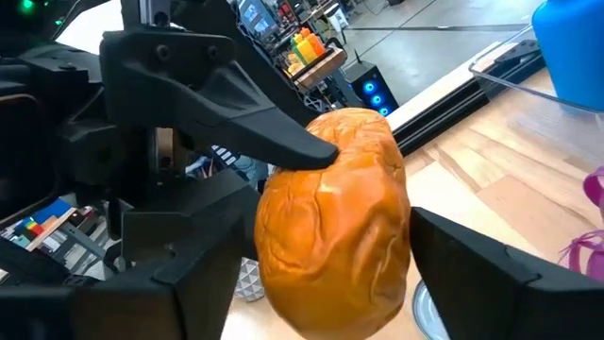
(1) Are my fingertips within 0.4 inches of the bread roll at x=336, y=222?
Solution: no
